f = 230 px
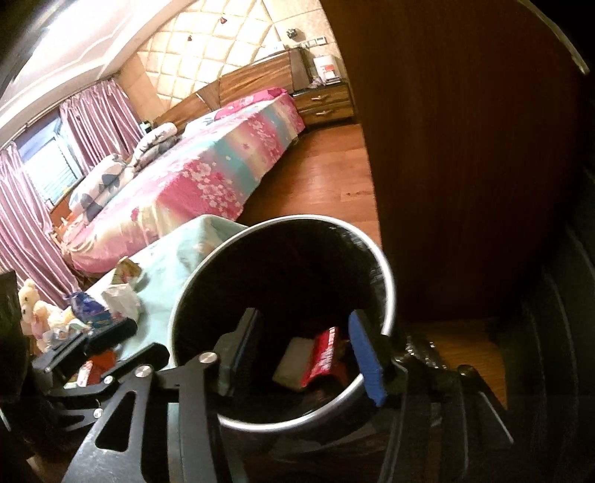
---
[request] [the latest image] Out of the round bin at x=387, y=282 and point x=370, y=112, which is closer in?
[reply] the round bin at x=387, y=282
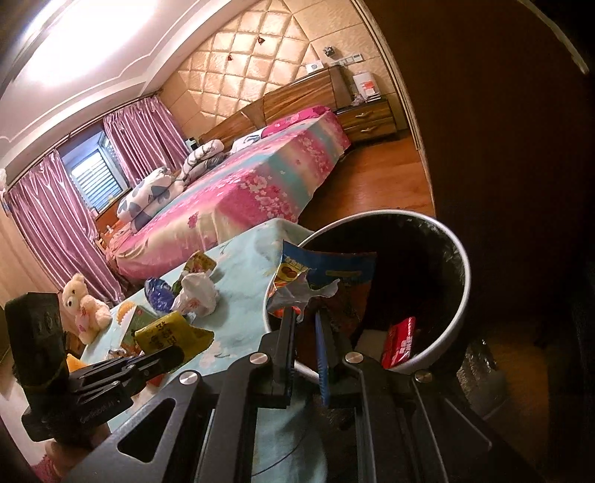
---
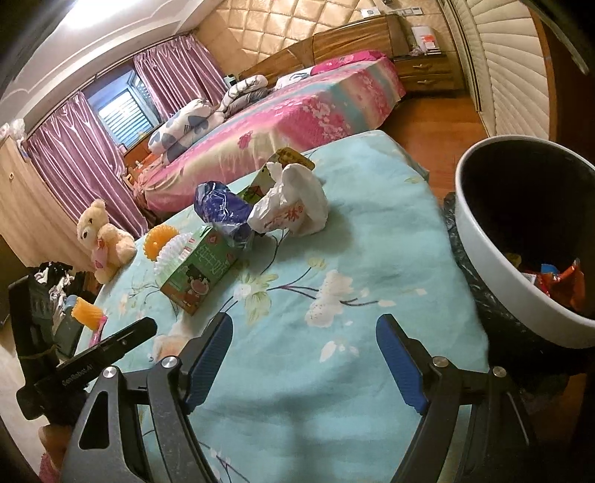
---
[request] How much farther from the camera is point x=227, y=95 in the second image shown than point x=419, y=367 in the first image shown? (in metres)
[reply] 2.124 m
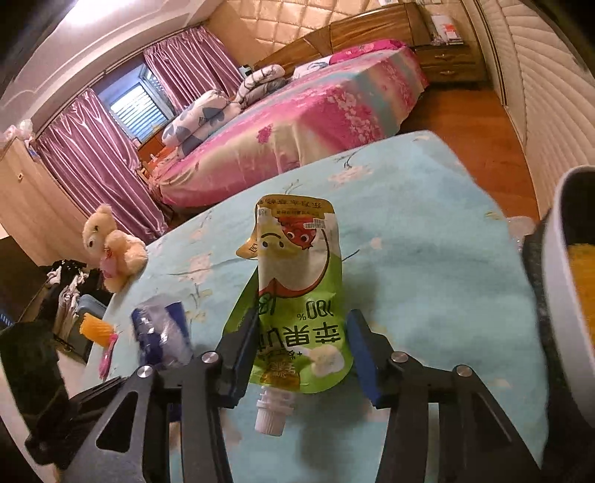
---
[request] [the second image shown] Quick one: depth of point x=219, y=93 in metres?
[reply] 2.194 m
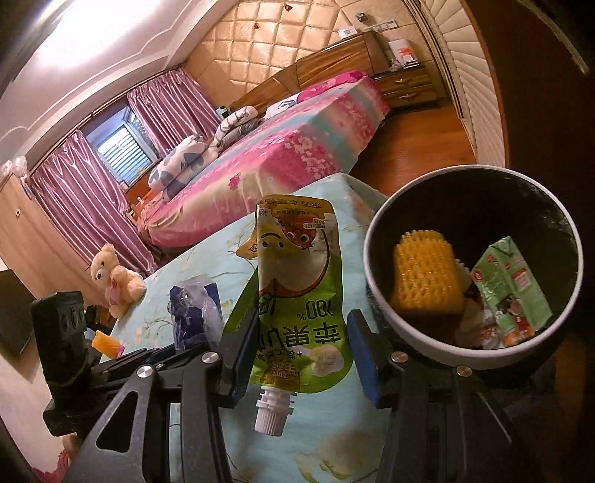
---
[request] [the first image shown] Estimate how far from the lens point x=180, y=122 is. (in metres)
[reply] 2.149 m
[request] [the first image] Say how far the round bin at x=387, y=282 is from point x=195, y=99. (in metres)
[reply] 2.840 m
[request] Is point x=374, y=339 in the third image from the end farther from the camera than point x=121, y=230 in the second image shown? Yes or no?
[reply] no
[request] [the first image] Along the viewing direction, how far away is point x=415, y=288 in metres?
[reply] 0.424 m
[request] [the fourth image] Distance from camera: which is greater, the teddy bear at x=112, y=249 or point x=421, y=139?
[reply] the teddy bear at x=112, y=249
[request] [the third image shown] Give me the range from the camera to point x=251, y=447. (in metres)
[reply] 0.106 m
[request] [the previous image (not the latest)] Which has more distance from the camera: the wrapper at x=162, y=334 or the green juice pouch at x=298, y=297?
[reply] the wrapper
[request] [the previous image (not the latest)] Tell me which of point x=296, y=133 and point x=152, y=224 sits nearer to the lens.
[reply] point x=296, y=133
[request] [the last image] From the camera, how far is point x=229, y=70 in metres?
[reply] 2.110 m
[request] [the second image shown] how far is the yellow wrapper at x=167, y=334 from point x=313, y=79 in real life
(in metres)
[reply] 2.418 m
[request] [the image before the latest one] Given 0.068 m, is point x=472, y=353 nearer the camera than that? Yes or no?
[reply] no
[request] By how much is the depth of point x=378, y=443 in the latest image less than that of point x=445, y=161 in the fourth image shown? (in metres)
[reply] 0.064 m
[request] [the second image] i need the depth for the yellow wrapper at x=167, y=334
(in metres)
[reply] 0.142 m
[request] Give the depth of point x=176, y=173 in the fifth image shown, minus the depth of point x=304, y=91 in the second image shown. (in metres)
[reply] -0.316 m
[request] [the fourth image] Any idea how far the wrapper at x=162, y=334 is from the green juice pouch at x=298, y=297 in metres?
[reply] 0.105 m
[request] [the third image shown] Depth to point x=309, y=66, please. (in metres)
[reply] 1.802 m
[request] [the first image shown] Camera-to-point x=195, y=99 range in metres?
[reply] 1.946 m
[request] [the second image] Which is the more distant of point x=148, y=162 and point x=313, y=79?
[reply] point x=148, y=162
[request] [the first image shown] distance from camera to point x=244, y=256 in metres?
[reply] 0.237 m
